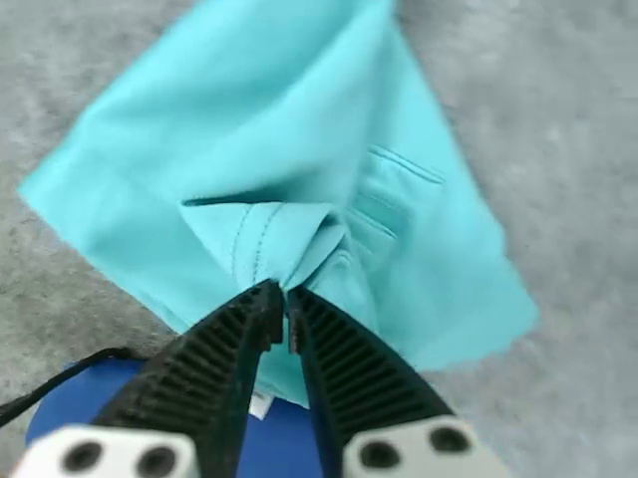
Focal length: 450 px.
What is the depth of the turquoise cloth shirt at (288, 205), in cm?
16.7
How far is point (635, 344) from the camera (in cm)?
21.8
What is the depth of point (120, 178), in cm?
15.9
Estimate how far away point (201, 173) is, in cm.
15.7
